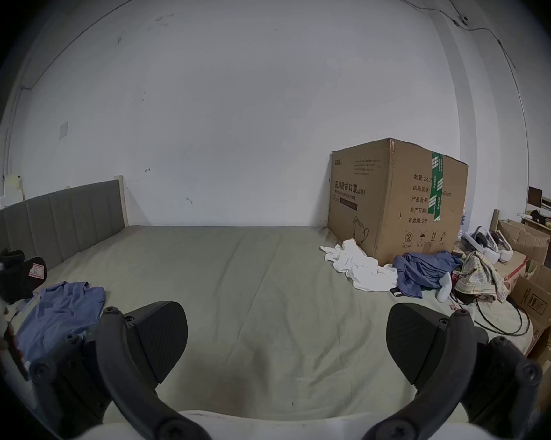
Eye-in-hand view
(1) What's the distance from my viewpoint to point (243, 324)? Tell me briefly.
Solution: Maybe 0.38 meters.
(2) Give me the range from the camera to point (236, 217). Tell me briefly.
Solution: Around 1.17 meters.
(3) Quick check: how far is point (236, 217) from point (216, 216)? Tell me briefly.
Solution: Around 0.14 meters.
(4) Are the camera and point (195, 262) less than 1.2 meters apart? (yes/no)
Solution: Yes
